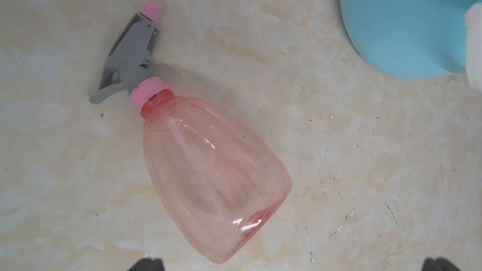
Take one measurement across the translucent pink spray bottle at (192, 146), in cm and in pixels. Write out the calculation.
True size ≈ 17.8 cm
Opposite edges: (114, 44), (257, 230)
Size in the image = sqrt((257 - 114)^2 + (230 - 44)^2) = 235 px
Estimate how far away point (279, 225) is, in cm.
27.9
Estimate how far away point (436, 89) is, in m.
0.38
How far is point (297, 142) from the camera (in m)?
0.29
